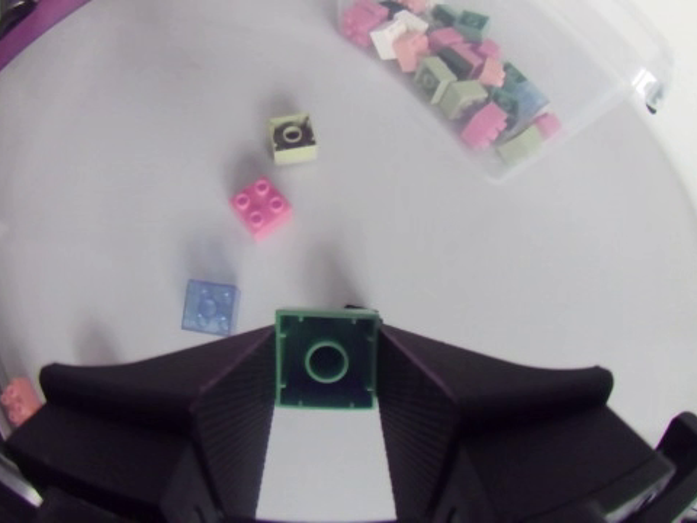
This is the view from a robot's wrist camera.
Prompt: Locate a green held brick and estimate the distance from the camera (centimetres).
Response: (325, 368), 10.5 cm

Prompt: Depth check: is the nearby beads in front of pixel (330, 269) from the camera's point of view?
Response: No nearby beads in this image.

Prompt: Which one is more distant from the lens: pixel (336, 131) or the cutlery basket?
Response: No cutlery basket in view.

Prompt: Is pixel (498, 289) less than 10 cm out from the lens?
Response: Nope.

